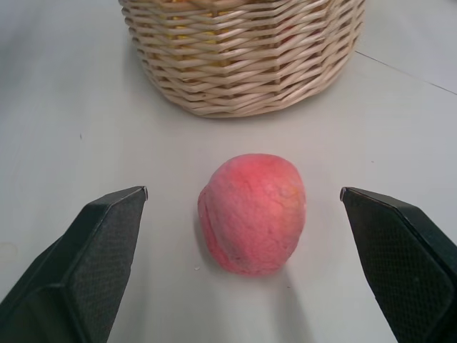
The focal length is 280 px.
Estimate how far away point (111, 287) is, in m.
0.071
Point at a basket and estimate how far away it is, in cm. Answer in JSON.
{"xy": [221, 57], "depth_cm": 18.6}
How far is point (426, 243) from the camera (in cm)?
6.1
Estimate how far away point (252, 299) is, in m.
0.153
